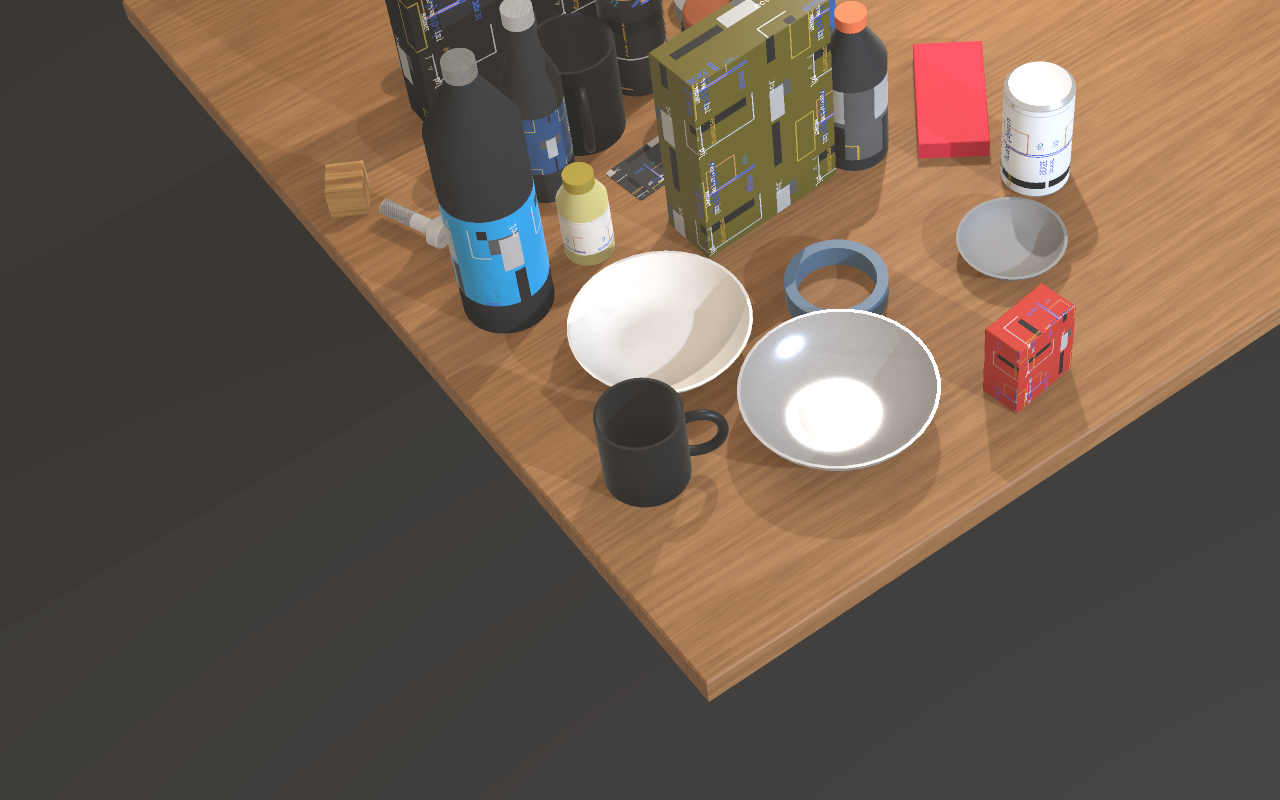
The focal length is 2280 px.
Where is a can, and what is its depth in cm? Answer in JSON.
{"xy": [1037, 128], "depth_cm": 211.5}
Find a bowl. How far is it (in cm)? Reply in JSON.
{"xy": [838, 389], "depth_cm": 206.6}
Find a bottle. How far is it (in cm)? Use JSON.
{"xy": [858, 90], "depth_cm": 215.0}
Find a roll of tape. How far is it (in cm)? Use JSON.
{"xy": [836, 257], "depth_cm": 215.5}
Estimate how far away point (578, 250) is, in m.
2.177
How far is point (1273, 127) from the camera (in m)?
2.218
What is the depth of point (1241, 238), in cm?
213.6
